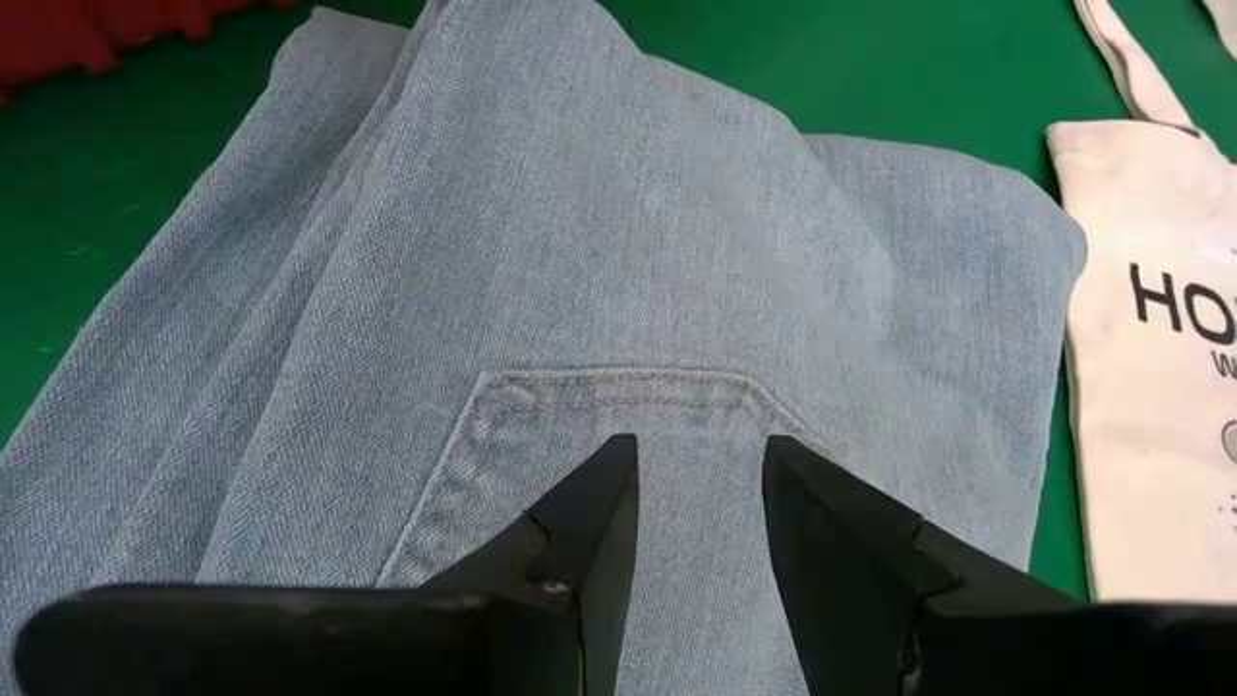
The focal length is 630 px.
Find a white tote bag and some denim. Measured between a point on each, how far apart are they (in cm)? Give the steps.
White tote bag: at (1145, 173), depth ≈ 31.0 cm
Denim: at (513, 252), depth ≈ 15.0 cm
Offset in the image plane ≈ 29.6 cm
Depth offset = 31.0 - 15.0 = 16.0 cm
Distance = √(offset in the image plane² + depth offset²) = √(29.6² + 16.0²) = 33.6 cm
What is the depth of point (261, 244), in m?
0.154
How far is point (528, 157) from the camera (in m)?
0.158
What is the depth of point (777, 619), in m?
0.154
